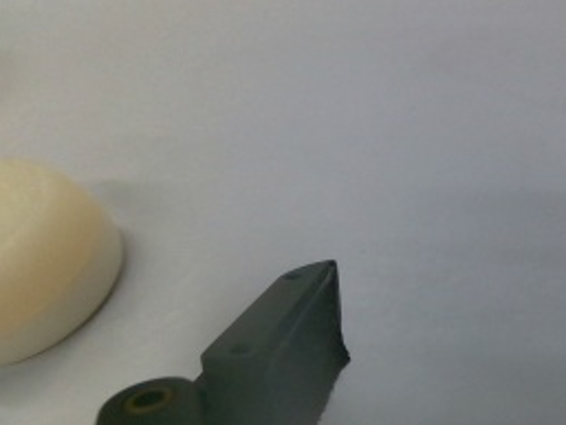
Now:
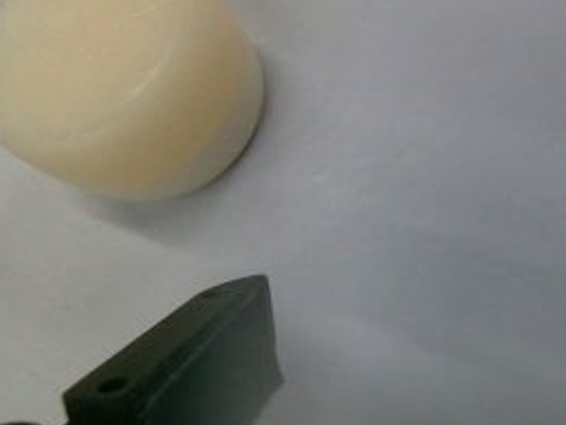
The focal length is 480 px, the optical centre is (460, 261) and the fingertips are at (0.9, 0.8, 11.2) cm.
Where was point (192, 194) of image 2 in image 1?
[38, 355]
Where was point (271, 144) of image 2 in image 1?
[126, 298]
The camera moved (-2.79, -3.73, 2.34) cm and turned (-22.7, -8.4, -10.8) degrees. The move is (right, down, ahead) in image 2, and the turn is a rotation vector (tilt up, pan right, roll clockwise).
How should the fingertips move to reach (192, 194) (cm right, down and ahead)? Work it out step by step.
Match in image 1: (38, 355)
Lens distortion: small
Without the rotation = (38, 355) rotated by (22.7, 8.4, 10.8) degrees = (147, 94)
Parallax in y = 94 - 194 = -100 px
Pixels from centre = 94 - 261 = -167 px
Depth = (focal length × move down - pixels from centre × move ahead) / parallax = (480 × (-3.73) - (-167) × 2.34) / (-100) = (-1790.4 - (-390.78)) / (-100) = -1399.62 / (-100) = 14.0 cm
Right of the camera = (x - centre x) × depth / focal length = (192 - 460) × 14.0 / 480 = -7.8 cm
Down from the camera = (y - centre y) × depth / focal length = (194 - 261) × 14.0 / 480 = -2.0 cm
Offset = (right, down, depth) - fingertips = (-7.8, -2.0, 14.0) - (0.9, 0.8, 11.2) = (-8.7, -2.8, 2.8) cm
Would the fingertips close on that exact spot? no
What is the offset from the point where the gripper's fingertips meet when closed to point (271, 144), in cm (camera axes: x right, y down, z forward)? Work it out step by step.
Match in image 1: (126, 298)
Lens distortion: small
Without the rotation = (126, 298) rotated by (22.7, 8.4, 10.8) degrees = (219, 51)
Parallax in y = 51 - 144 = -93 px
Pixels from centre = 51 - 261 = -210 px
Depth = (focal length × move down - pixels from centre × move ahead) / parallax = (480 × (-3.73) - (-210) × 2.34) / (-93) = (-1790.4 - (-491.4)) / (-93) = -1299 / (-93) = 14.0 cm
Right of the camera = (x - centre x) × depth / focal length = (271 - 460) × 14.0 / 480 = -5.5 cm
Down from the camera = (y - centre y) × depth / focal length = (144 - 261) × 14.0 / 480 = -3.4 cm
Offset = (right, down, depth) - fingertips = (-5.5, -3.4, 14.0) - (0.9, 0.8, 11.2) = (-6.4, -4.2, 2.8) cm
Would the fingertips close on that exact spot? no
